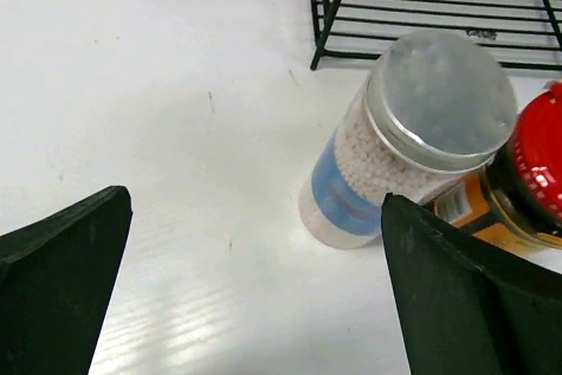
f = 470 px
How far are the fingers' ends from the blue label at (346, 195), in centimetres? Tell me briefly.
Looks like 9.2 centimetres.
